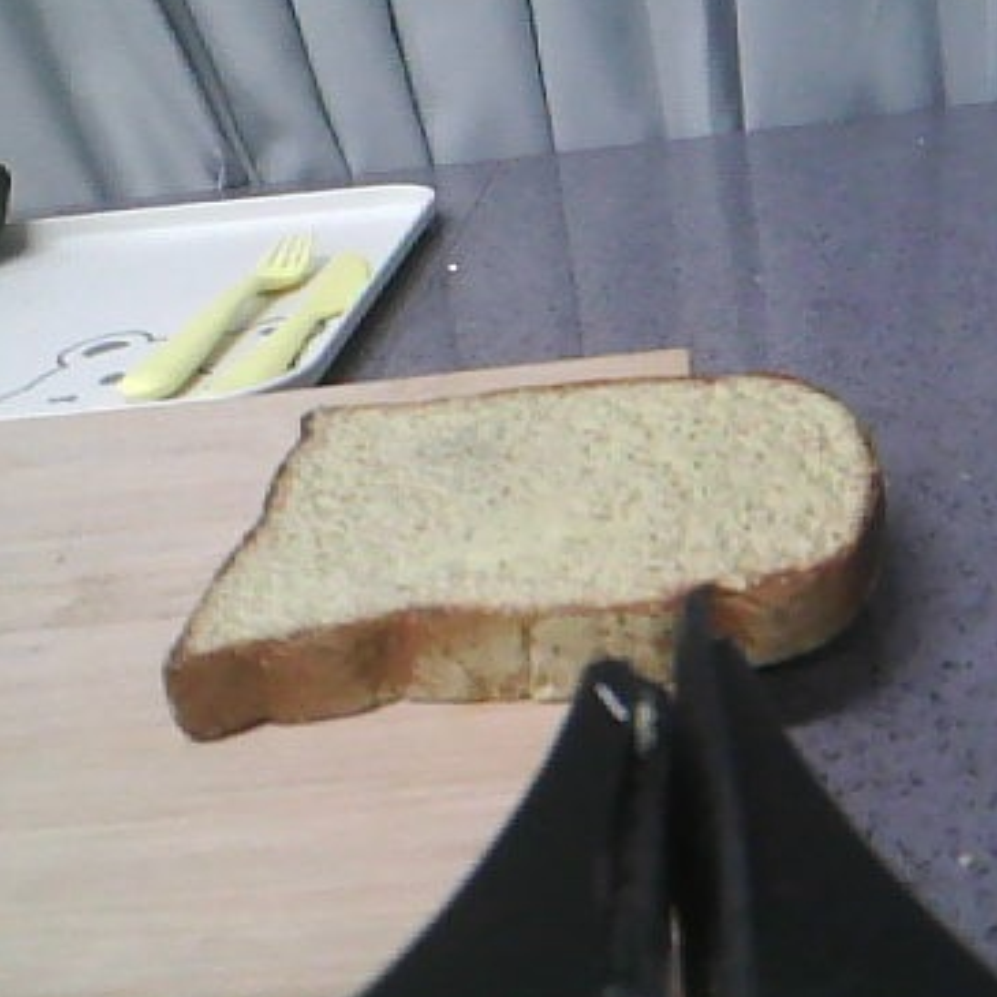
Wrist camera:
left or right for the bread left
How far ahead of your fingertips is the bread, counting only the way the gripper faces? 151mm
